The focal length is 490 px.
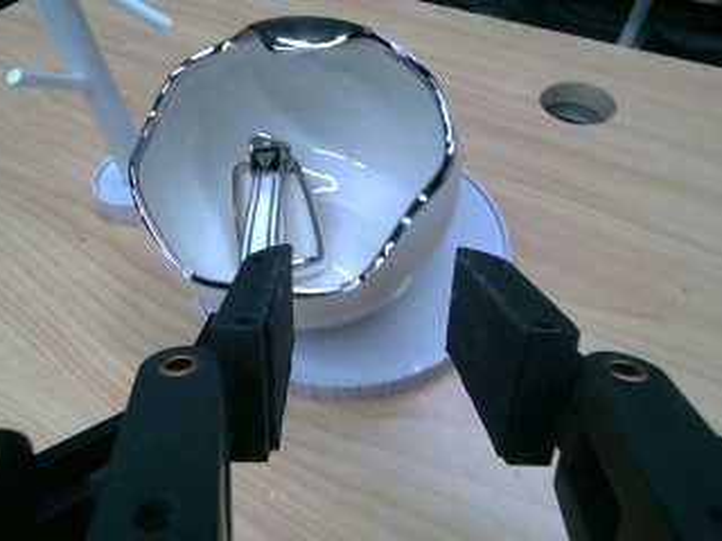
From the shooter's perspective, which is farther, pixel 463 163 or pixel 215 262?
pixel 463 163

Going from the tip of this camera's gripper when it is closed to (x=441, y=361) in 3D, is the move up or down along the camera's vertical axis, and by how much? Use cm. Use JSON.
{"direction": "down", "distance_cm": 3.4}

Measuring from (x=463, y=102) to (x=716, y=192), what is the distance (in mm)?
163

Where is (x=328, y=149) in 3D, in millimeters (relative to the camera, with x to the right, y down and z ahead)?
(-17, -62, 253)

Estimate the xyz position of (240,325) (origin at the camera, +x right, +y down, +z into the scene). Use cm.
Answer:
(-1.9, 0.8, 7.4)

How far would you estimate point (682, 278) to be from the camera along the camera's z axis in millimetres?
259

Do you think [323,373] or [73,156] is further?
[73,156]

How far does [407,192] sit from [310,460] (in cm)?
12.8

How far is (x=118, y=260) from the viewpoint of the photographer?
0.277m

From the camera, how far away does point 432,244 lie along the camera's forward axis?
0.193m

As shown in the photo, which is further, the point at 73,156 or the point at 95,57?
the point at 73,156

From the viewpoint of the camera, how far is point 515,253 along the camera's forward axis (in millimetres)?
271

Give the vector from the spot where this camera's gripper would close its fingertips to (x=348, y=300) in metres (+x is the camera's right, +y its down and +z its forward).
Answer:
(-0.007, 0.005, 0.070)

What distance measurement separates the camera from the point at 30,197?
1.026 ft

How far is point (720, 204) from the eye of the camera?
0.288m

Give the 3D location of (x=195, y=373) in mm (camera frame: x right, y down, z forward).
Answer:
(-23, 14, 67)

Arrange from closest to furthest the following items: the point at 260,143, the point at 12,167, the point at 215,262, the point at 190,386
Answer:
1. the point at 190,386
2. the point at 215,262
3. the point at 260,143
4. the point at 12,167

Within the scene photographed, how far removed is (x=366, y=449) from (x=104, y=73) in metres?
0.227

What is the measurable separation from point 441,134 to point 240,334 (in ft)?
0.460

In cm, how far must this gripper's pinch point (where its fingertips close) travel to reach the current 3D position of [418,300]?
12.9

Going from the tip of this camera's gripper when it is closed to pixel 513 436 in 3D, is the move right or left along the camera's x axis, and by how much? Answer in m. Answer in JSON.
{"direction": "right", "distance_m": 0.022}

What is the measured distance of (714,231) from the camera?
276 mm

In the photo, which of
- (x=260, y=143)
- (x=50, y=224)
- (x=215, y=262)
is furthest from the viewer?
(x=50, y=224)

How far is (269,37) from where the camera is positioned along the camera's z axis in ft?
0.630

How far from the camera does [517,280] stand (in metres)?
0.090

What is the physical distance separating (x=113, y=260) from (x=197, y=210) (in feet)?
0.254

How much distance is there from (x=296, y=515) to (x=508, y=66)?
1.119ft
